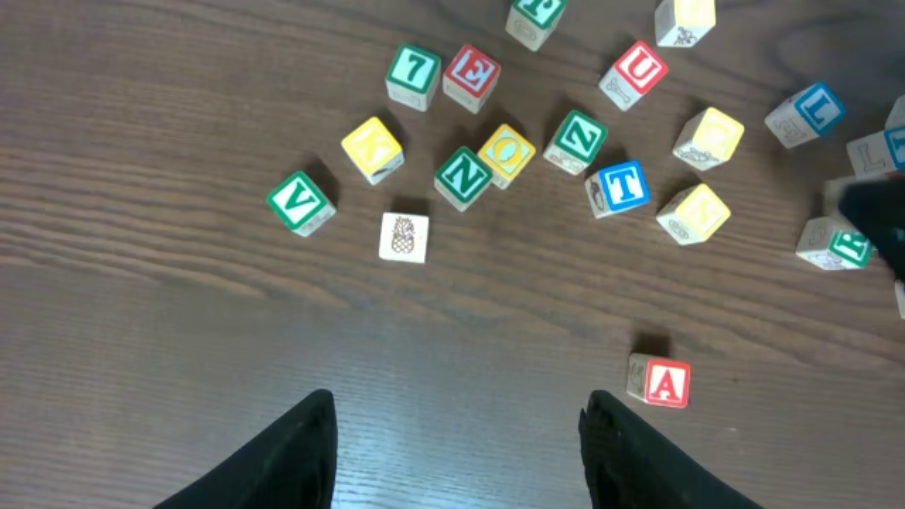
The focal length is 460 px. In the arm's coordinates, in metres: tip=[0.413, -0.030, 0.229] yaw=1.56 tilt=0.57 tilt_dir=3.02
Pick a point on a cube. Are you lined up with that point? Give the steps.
Cube: pixel (806, 118)
Spot straight below the gripper: (427, 337)
Error right in the image ≈ 0.266 m
Error up in the image ≈ 0.160 m
Image right, in the arm's axes = (cos(yaw), sin(yaw)) = (cos(1.56), sin(1.56)) = (0.011, 1.000)
Image up, in the arm's axes = (-sin(yaw), cos(yaw)) = (-1.000, 0.011)
Move = error right × image right + error up × image up = 0.266 × (0.011, 1.000) + 0.160 × (-1.000, 0.011) = (-0.157, 0.268) m
Goal = tip + move = (0.413, -0.030) + (-0.157, 0.268) = (0.256, 0.238) m
Length of the move = √((-0.157)² + 0.268²) = 0.311 m
Lined up (within 0.02 m)? 0.311 ≥ 0.02, so no
